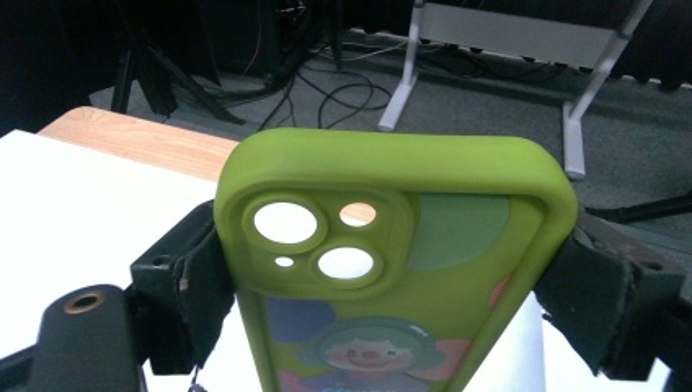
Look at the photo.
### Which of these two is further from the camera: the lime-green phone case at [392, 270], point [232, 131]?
Point [232, 131]

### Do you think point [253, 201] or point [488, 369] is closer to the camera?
Point [253, 201]

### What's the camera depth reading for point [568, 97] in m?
1.68 m

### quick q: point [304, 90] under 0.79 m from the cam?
No

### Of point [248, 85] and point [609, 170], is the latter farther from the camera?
No

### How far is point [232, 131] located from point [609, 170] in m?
1.53 m

